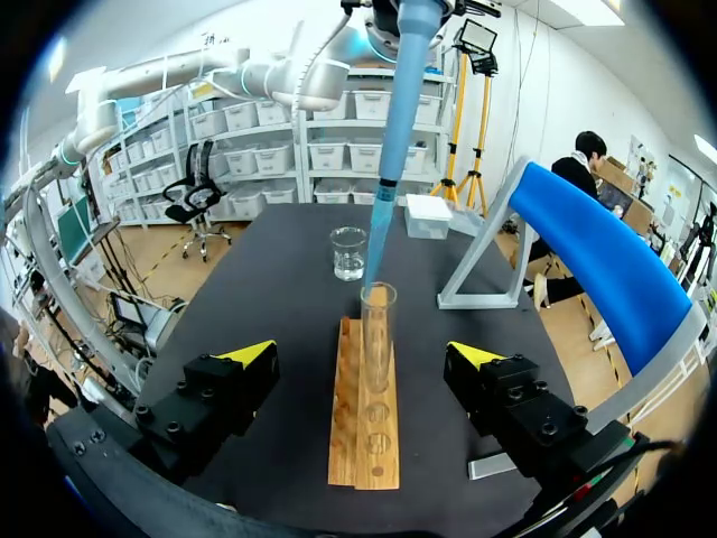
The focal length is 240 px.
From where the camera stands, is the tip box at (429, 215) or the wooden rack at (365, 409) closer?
the wooden rack
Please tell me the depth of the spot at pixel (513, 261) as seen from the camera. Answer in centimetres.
172.9 centimetres
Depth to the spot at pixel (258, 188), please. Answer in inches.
80.2 inches
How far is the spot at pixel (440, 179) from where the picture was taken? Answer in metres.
1.793 metres
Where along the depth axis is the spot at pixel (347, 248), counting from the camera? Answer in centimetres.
39.6 centimetres
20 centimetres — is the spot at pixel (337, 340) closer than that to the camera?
no
